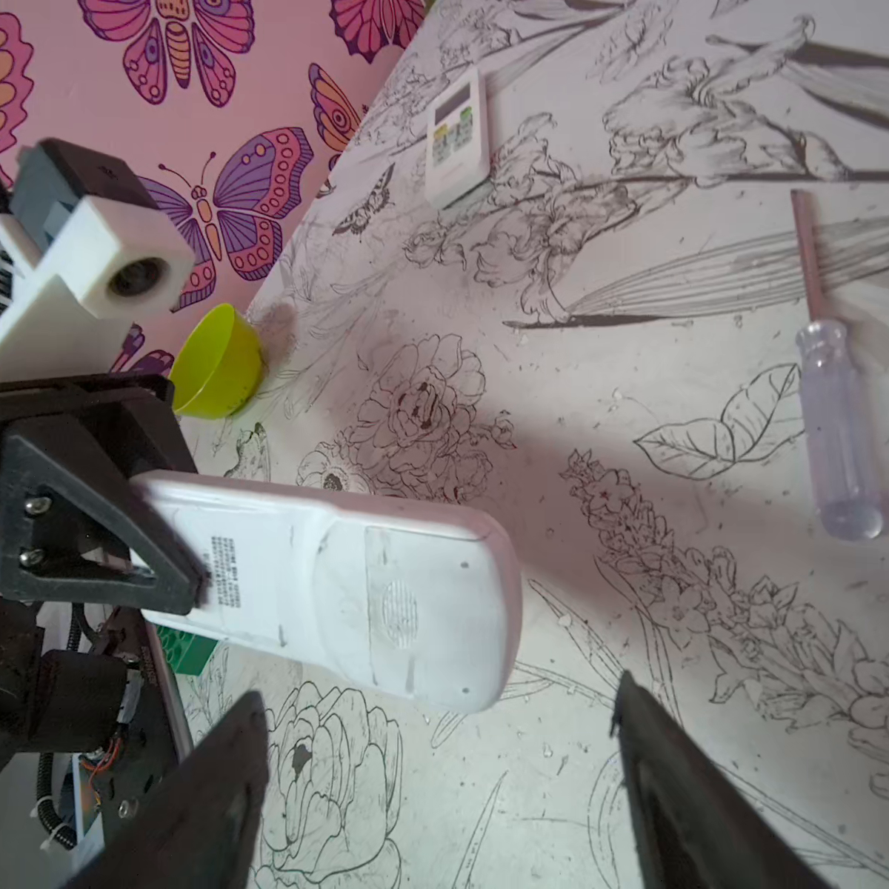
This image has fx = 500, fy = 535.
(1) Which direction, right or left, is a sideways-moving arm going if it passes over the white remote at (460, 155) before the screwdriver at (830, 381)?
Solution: right
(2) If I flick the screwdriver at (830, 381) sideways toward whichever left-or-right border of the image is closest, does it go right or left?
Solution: right
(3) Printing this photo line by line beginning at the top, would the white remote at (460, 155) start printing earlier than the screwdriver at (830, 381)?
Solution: yes
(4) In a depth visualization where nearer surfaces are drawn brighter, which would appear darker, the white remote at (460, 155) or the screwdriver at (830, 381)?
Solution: the white remote
